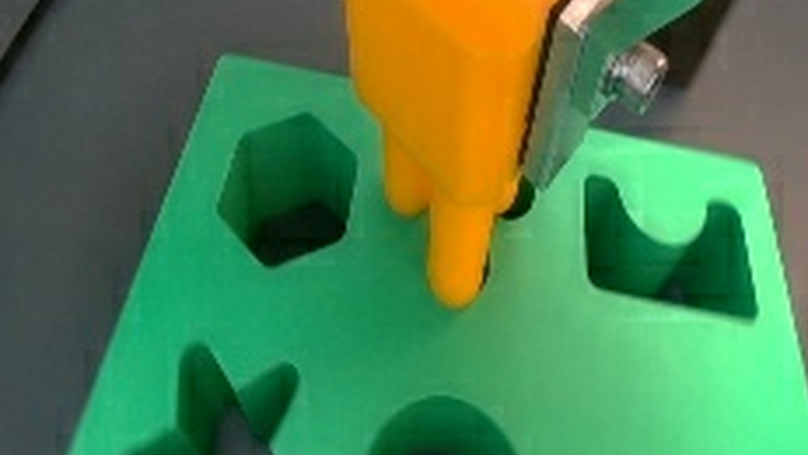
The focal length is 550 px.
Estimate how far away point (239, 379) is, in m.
0.17
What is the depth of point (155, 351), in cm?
17.4
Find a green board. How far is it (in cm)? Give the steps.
Pixel: (627, 376)
Endpoints: (117, 330), (792, 330)
Span in pixels = 792 − 117 = 675 px
True span ≈ 22.8 cm
Depth = focal length × true span / span in pixels = 550 × 22.8 / 675 = 18.6 cm
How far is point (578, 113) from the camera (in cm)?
11.9
